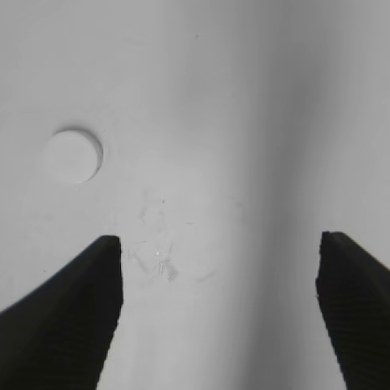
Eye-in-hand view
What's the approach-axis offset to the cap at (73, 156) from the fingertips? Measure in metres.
0.181 m
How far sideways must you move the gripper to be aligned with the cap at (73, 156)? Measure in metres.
Left by 0.108 m
